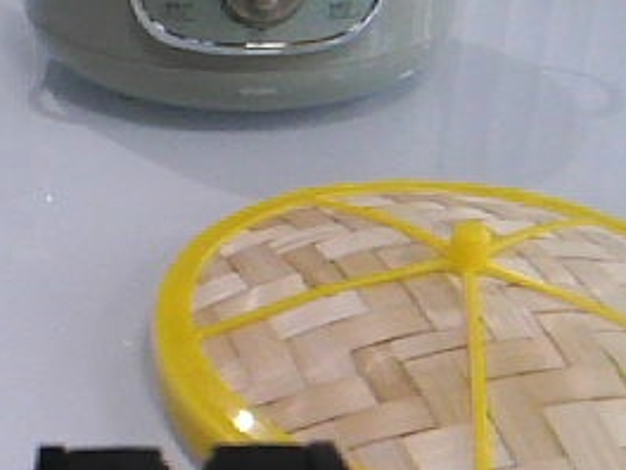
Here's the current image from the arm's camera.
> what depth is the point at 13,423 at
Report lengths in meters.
0.387m
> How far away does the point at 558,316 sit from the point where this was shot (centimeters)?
40.3cm
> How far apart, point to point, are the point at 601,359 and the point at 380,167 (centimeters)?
21.2cm
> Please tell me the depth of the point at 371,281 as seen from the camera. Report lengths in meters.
0.412m
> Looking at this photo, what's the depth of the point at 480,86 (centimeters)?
67.7cm
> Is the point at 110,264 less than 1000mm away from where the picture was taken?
yes
